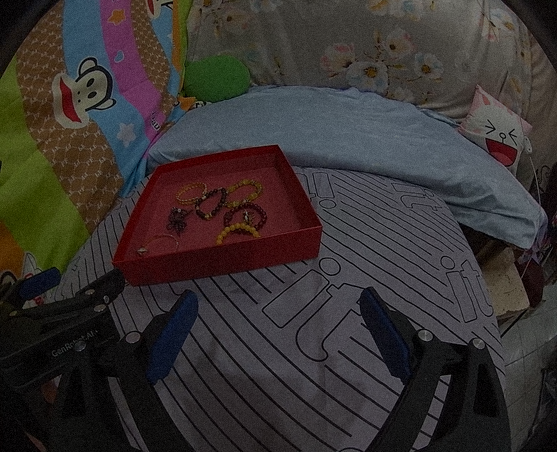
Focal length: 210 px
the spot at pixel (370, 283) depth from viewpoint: 0.222 m.
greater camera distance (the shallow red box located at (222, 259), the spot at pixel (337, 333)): The shallow red box located at (222, 259).
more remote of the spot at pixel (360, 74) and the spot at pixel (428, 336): The spot at pixel (360, 74).
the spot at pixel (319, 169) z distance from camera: 0.395 m.
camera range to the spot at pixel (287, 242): 0.218 m.
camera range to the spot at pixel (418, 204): 0.323 m.
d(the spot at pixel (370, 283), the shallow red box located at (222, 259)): 0.163 m.
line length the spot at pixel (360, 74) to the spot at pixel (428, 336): 1.184 m.
